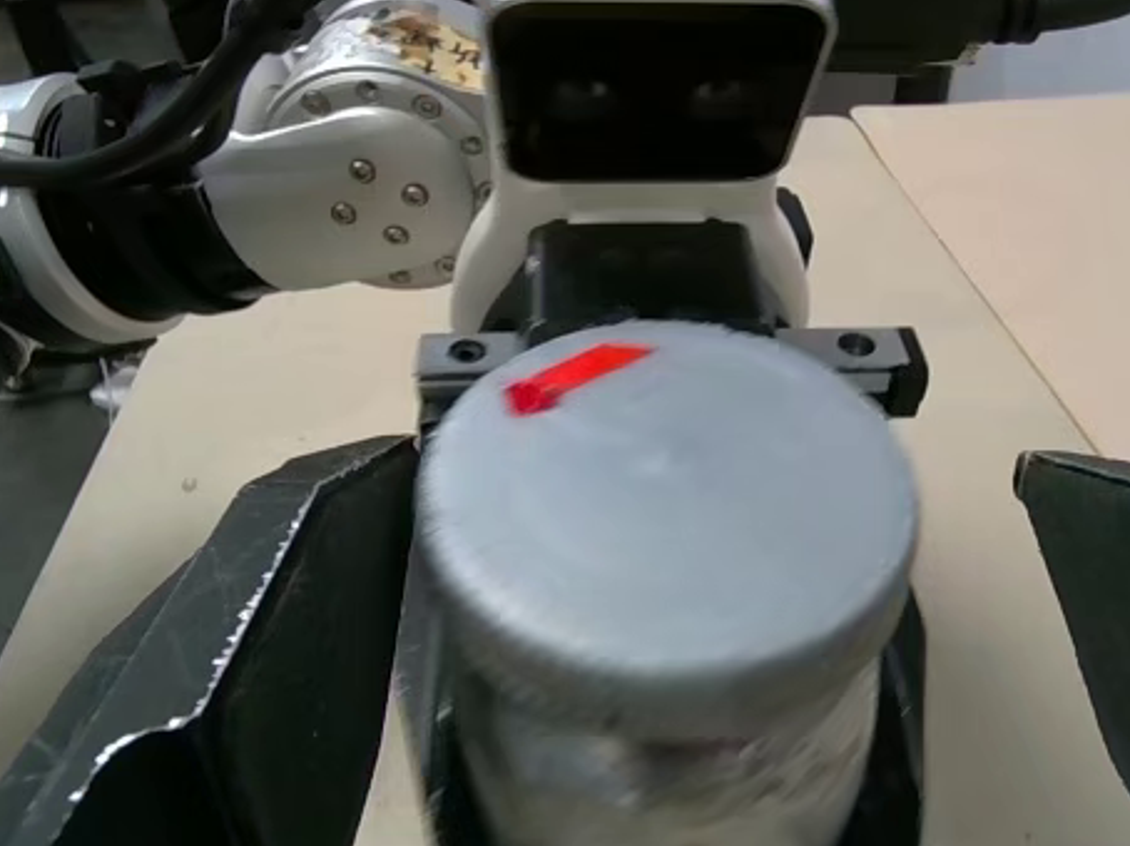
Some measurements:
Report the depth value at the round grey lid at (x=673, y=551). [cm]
8.0 centimetres.

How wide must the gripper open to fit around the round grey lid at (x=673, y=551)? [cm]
4.2 centimetres.

